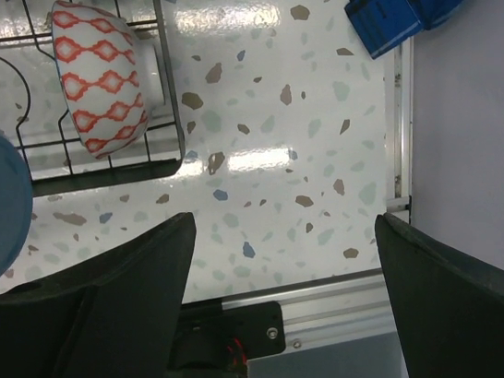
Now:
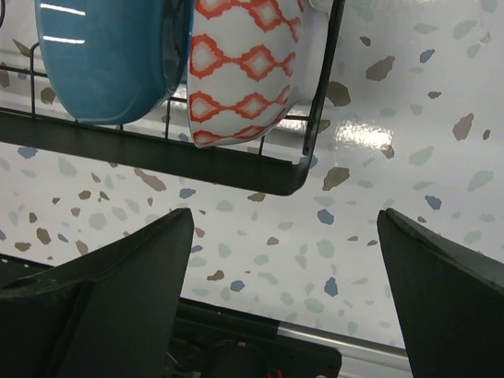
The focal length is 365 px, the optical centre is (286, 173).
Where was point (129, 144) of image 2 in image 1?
[40, 185]
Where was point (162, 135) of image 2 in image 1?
[68, 172]
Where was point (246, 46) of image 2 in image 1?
[99, 73]
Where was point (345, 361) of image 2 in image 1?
[284, 308]
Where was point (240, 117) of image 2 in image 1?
[113, 121]
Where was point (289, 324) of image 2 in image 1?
[229, 296]
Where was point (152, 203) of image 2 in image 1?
[78, 238]
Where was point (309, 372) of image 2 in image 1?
[260, 329]
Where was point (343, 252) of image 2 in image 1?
[245, 217]
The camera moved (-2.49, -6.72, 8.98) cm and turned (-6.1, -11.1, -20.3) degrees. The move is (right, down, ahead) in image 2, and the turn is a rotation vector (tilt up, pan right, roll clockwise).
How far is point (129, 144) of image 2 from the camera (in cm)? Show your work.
Same point in image 1: (40, 185)
Lens distortion: small
With the camera's turn undone = (40, 185) rotated by (6.1, 11.1, 20.3) degrees = (145, 80)
Shift in y = 80 - 144 = -64 px
Pixels from centre = 80 - 173 = -93 px
Depth = (focal length * move down - pixels from centre * move ahead) / shift = (365 * (-6.72) - (-93) * 8.98) / (-64) = (-2452.8 - (-835.14)) / (-64) = -1617.66 / (-64) = 25.3 cm
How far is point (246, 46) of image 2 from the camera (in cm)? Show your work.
Same point in image 1: (99, 73)
Lens distortion: small
With the camera's turn undone = (99, 73) rotated by (6.1, 11.1, 20.3) degrees = (224, -7)
Shift in y = -7 - 46 = -53 px
Pixels from centre = -7 - 173 = -180 px
Depth = (focal length * move down - pixels from centre * move ahead) / shift = (365 * (-6.72) - (-180) * 8.98) / (-53) = (-2452.8 - (-1616.4)) / (-53) = -836.4 / (-53) = 15.8 cm
